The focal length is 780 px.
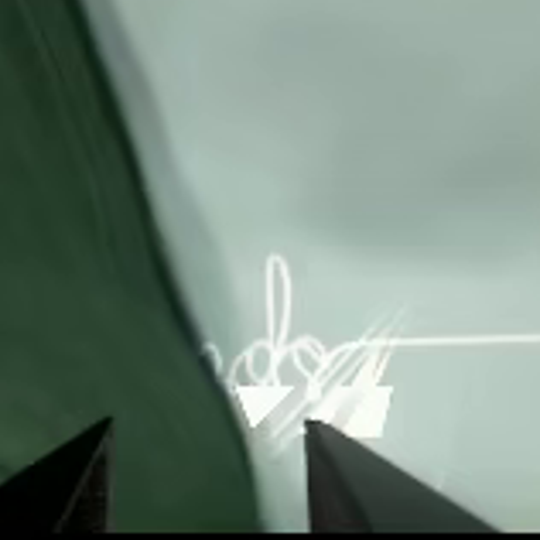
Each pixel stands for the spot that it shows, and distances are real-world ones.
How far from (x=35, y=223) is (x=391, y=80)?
5.59 inches

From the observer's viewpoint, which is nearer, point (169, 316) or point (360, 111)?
point (360, 111)

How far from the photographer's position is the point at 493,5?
15.8cm

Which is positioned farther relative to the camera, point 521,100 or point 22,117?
point 22,117

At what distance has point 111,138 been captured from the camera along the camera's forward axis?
22.7 cm

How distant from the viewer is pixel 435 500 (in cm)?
14.7

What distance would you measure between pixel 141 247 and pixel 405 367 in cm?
8.8

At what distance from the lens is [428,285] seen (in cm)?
19.6

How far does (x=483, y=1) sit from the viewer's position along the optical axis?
0.520 ft

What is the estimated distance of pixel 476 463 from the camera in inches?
8.65

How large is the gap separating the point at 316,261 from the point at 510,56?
0.239 ft

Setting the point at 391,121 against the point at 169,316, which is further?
the point at 169,316

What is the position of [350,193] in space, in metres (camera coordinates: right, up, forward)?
(0.019, 0.019, 0.192)

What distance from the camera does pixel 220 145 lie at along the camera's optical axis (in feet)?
0.68

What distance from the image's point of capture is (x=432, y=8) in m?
0.16

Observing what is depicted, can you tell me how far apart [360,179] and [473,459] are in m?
0.09

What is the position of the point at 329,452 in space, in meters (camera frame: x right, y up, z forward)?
(0.013, -0.040, 0.173)

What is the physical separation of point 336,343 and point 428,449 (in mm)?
40

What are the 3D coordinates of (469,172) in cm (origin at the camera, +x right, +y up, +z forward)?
(4.3, 2.1, 17.6)

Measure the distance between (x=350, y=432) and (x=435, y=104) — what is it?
107mm

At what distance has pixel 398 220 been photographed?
19.0 cm
